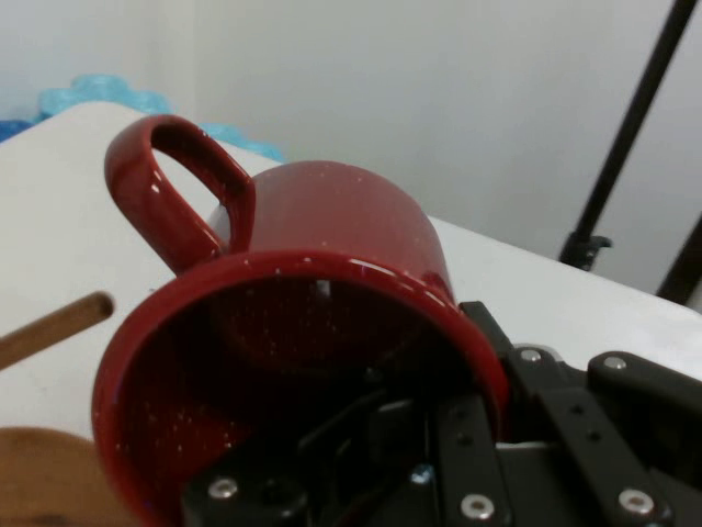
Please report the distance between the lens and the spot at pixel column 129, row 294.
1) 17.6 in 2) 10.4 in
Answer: 1
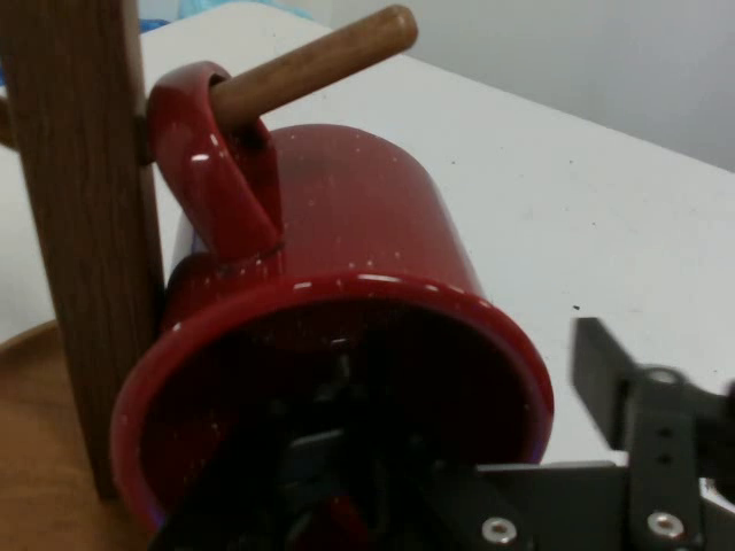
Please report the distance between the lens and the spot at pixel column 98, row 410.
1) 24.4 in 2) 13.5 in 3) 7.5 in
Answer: 3
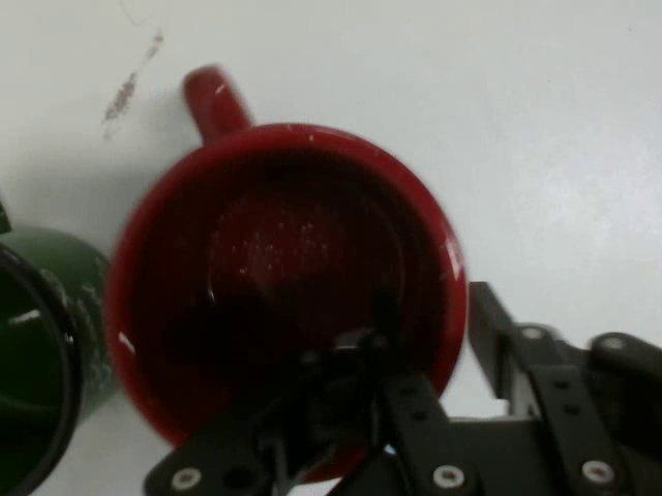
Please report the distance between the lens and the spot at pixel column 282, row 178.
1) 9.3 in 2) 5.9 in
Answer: 1
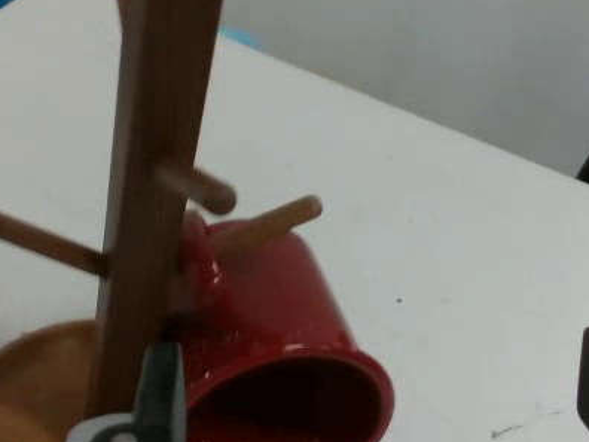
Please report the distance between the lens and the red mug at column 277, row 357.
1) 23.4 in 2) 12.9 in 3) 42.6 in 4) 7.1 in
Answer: 2
